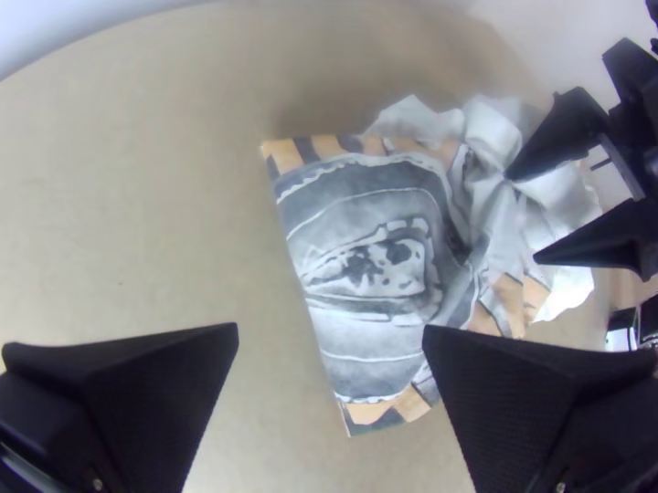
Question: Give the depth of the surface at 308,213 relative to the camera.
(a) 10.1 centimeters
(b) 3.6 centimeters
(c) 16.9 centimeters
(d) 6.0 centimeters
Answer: c

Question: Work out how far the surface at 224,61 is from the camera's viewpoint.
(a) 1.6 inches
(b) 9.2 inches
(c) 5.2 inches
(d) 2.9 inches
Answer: b

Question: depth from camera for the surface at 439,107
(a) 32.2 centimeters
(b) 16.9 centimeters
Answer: a

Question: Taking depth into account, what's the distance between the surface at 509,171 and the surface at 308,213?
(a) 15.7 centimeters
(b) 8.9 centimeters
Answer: a

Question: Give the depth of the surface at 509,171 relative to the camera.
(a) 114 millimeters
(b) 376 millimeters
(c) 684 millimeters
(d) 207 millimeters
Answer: d

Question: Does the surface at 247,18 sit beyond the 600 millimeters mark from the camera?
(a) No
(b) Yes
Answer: a

